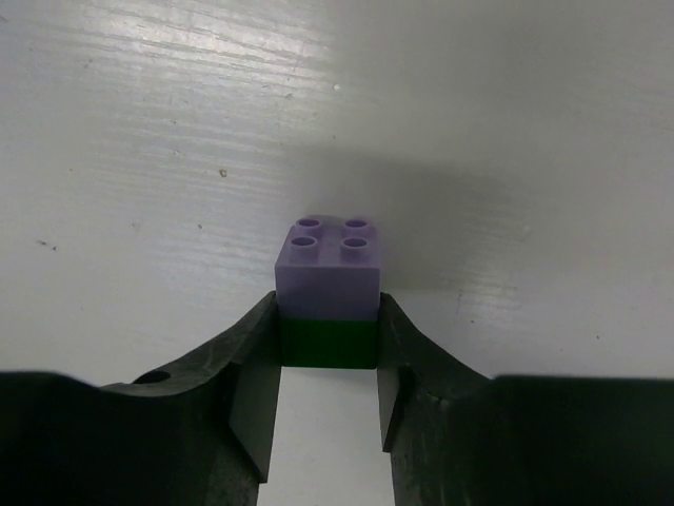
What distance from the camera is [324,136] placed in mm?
135

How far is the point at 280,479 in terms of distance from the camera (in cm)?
20.4

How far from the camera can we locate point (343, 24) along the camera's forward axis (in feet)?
0.399

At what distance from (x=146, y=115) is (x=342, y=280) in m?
0.084

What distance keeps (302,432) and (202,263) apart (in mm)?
93

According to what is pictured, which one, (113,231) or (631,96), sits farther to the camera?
(113,231)

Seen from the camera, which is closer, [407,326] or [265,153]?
[407,326]

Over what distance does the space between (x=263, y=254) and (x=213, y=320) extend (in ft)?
0.123

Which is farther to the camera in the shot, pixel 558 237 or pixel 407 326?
pixel 558 237

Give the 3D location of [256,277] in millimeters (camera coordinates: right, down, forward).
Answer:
(-34, 11, 157)

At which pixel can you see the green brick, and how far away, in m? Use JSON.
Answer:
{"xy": [329, 346], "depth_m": 0.133}

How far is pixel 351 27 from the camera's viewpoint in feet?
0.400

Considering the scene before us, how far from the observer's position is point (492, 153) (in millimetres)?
136

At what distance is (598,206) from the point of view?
14.2 cm

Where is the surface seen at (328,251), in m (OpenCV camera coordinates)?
(-0.006, 0.000, 0.130)

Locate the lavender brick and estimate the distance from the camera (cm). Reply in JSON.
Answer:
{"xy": [329, 276], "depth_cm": 12.3}

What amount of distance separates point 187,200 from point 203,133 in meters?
0.025

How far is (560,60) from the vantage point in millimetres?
124

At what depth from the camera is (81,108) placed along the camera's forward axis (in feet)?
0.437
